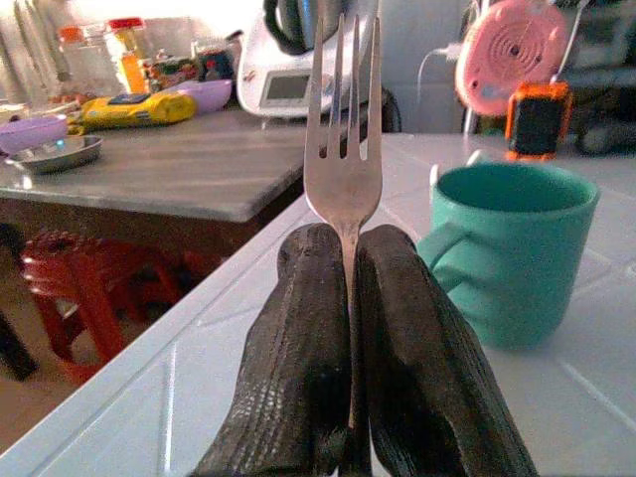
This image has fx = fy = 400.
The distance from the camera to the fork at (344, 185) comes out to 12 centimetres.
Along the camera's viewing axis, the spot at pixel (48, 45) is 134 centimetres out.
The depth of the spot at pixel (197, 169) is 61 centimetres.
Going straight from the spot at pixel (71, 275) to the fork at (344, 185) covers 102 centimetres.
